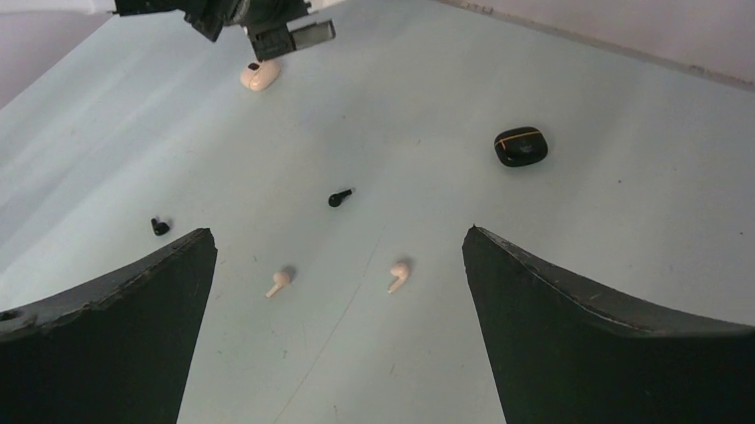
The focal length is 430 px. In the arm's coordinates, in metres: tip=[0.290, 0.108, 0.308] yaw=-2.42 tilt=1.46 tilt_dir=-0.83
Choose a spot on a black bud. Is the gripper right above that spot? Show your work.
Black bud: at (335, 200)
Spot straight below the gripper: (391, 376)
Error right in the picture ≈ -0.051 m
Error up in the picture ≈ 0.185 m
Picture right, in the arm's axes = (cos(yaw), sin(yaw)) = (cos(-2.42), sin(-2.42)) = (-0.751, -0.661)
Picture up, in the arm's axes = (-sin(yaw), cos(yaw)) = (0.661, -0.751)
Move = error right × picture right + error up × picture up = -0.051 × (-0.751, -0.661) + 0.185 × (0.661, -0.751) = (0.161, -0.105) m
Goal = tip + move = (0.290, 0.108) + (0.161, -0.105) = (0.451, 0.003) m
Length of the move = √(0.161² + (-0.105)²) = 0.192 m
Lined up (within 0.02 m)? 0.192 ≥ 0.02, so no
